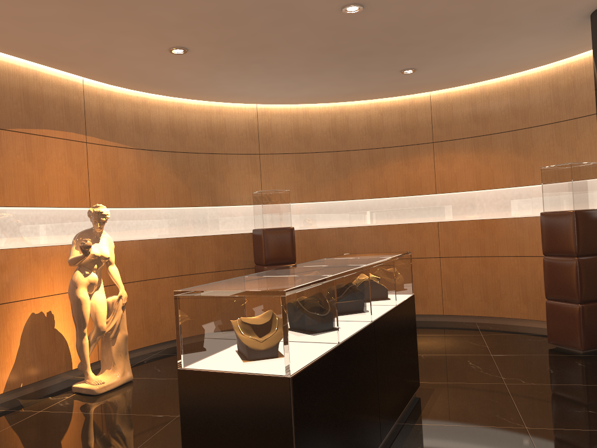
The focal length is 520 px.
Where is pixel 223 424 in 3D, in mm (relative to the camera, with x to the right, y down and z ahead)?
(-344, 922, 2372)

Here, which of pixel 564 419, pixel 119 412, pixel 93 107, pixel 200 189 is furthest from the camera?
pixel 200 189

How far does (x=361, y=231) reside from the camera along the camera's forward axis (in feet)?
25.5

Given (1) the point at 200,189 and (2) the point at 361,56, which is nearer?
(2) the point at 361,56

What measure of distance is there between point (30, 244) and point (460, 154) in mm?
5535

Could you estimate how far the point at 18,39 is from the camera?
4.61 m

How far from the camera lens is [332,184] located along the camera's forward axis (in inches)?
307

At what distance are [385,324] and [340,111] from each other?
15.9ft

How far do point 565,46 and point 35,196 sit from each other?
5895 mm

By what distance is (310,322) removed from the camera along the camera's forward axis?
2.46 metres

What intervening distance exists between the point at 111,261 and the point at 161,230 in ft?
4.94

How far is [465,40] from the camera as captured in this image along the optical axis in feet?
17.5

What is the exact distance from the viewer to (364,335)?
3165 millimetres

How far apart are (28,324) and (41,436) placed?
147 cm

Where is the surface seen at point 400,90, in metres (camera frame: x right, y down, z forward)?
(1.42, -1.86, 7.19)

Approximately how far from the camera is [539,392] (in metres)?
4.30

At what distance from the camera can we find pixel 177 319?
2478mm

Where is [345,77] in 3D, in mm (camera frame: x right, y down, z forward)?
(582, -1817, 6406)

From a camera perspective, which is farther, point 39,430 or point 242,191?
point 242,191

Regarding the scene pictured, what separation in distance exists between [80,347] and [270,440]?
3.45 meters

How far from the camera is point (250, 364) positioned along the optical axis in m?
2.32

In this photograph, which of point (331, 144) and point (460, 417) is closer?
point (460, 417)

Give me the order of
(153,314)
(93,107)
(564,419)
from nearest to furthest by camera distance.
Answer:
(564,419) < (93,107) < (153,314)
